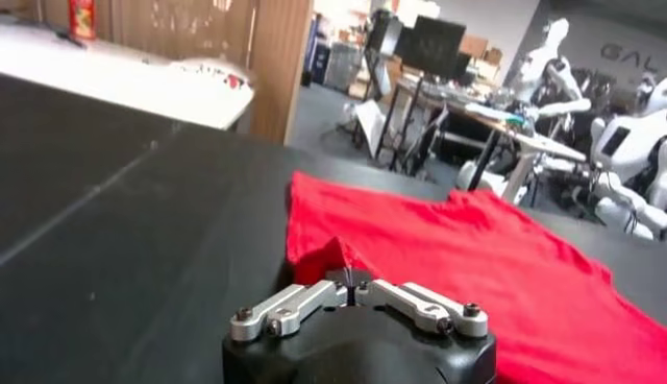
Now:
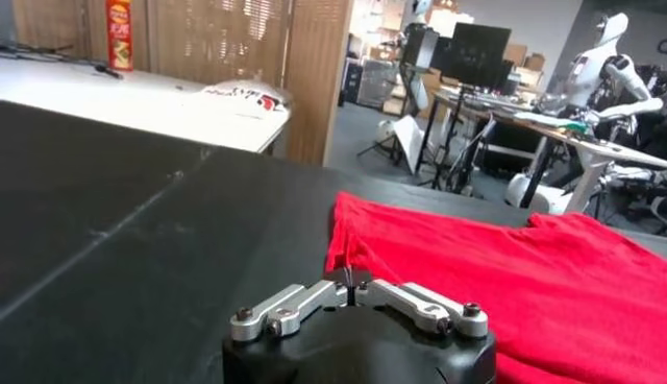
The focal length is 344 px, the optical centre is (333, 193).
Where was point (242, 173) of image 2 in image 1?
[209, 146]
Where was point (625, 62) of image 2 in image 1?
[563, 65]
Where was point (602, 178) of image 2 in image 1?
[536, 168]
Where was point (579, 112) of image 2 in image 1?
[523, 107]
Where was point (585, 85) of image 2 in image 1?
[529, 82]
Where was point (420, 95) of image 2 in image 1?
[383, 81]
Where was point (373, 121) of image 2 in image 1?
[338, 103]
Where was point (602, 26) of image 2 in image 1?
[547, 30]
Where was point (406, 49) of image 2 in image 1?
[372, 35]
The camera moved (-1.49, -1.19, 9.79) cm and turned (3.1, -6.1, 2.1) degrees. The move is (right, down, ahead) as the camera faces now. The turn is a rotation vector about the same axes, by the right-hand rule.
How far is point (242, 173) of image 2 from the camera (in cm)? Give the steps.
Same point in image 1: (209, 146)
Lens distortion: small
Without the rotation = (209, 146) rotated by (-3.1, 6.1, -2.1) degrees = (248, 170)
Parallax in x = 248 − 242 = 6 px, too small to triangulate
Estimated depth ≈ 50.7 cm
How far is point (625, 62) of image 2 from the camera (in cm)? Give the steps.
Same point in image 1: (563, 65)
Lens distortion: small
Without the rotation = (563, 65) rotated by (-3.1, 6.1, -2.1) degrees = (610, 67)
Parallax in x = 610 − 625 = -15 px
Pixels from centre = 610 − 333 = 277 px
Depth = (focal length × move right − pixels from centre × move ahead) ÷ parallax = (344 × (-1.49) − 277 × 9.79) ÷ (-15) = (-512.56 − 2711.83) ÷ (-15) = -3224.39 ÷ (-15) = 215.0 cm
